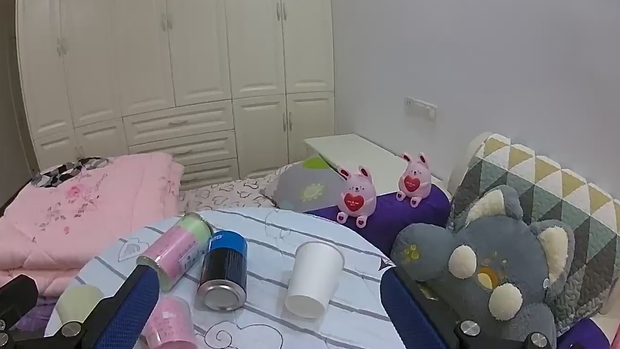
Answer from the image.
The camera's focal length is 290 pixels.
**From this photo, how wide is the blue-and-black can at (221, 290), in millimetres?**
59 mm.

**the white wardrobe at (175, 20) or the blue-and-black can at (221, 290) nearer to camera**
The blue-and-black can.

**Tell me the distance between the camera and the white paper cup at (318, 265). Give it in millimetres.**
357 mm.

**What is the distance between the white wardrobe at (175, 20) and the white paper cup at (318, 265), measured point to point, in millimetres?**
1894 mm.

